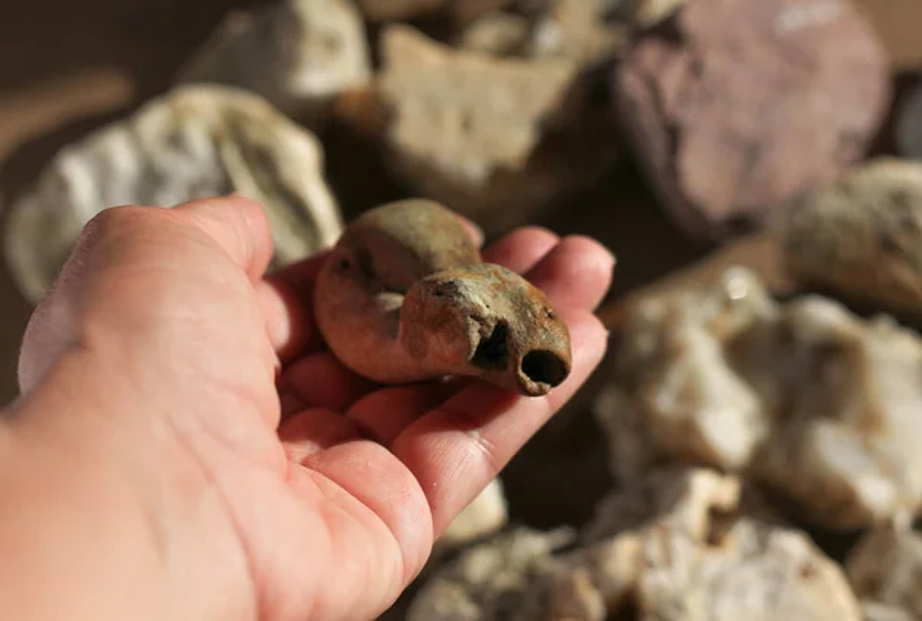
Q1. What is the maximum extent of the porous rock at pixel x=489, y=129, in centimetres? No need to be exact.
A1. 9

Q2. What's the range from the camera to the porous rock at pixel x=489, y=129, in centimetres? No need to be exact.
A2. 49

